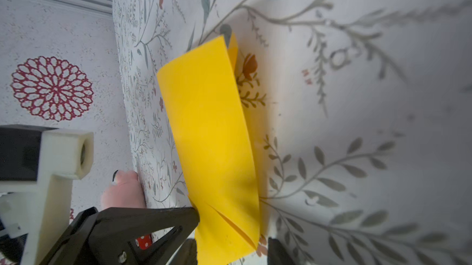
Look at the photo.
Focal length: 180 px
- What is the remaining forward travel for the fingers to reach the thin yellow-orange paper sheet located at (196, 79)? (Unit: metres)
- around 0.052m
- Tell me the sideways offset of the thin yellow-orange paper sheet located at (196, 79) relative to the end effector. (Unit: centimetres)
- left by 2.0cm
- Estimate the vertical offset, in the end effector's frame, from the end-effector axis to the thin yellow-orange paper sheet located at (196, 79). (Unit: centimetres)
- up by 7.2cm
